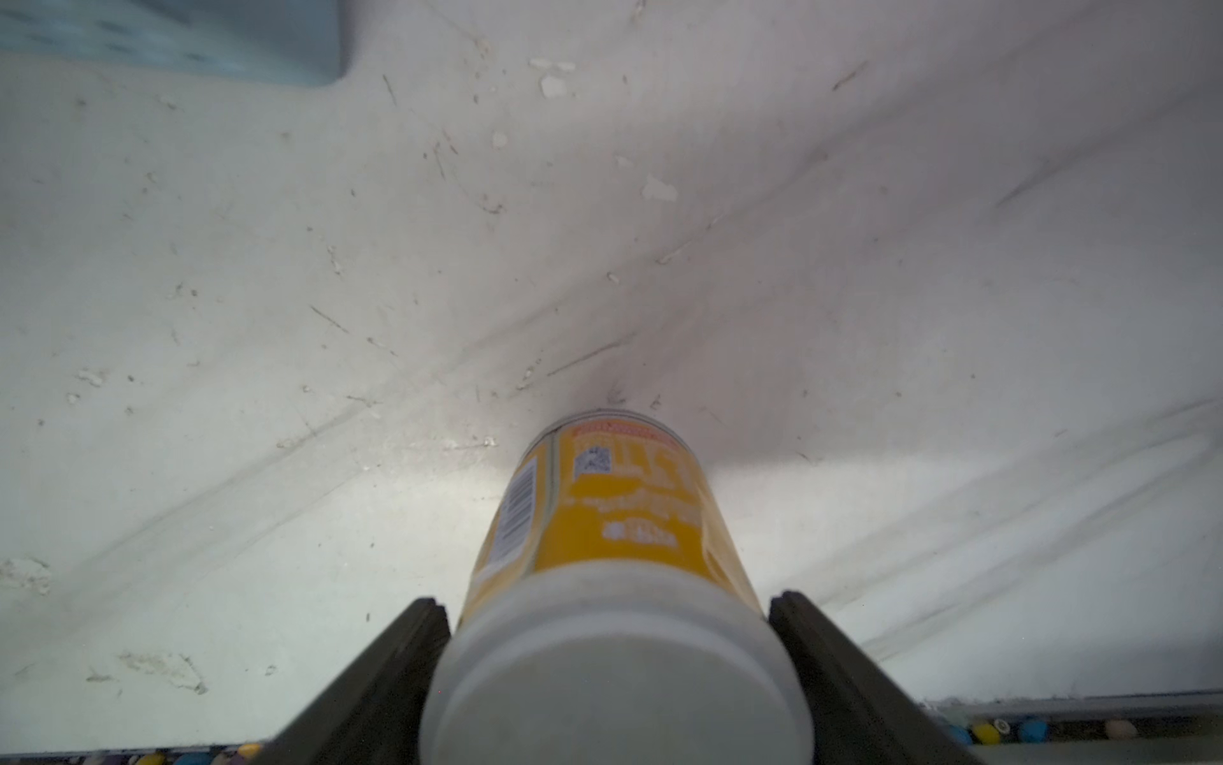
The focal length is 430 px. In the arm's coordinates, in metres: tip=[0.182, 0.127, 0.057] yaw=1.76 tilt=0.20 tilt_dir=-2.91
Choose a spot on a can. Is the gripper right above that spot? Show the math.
Can: pixel (613, 655)
Spot straight below the gripper: (608, 497)
Gap right in the image ≈ 0.001 m
Gap up in the image ≈ 0.019 m, after correcting for the viewing angle (in raw pixels, the point is below the landing spot)
Image right, in the arm's axes = (cos(yaw), sin(yaw)) = (cos(1.76), sin(1.76)) = (-0.188, 0.982)
Image up, in the arm's axes = (-sin(yaw), cos(yaw)) = (-0.982, -0.188)
Move = gap right × image right + gap up × image up = 0.001 × (-0.188, 0.982) + 0.019 × (-0.982, -0.188) = (-0.019, -0.003) m
New position = tip + move = (0.182, 0.127) + (-0.019, -0.003) = (0.163, 0.124) m
Length of the move = √((-0.019)² + (-0.003)²) = 0.019 m
Lined up (within 0.02 m)? 0.019 < 0.02, so yes
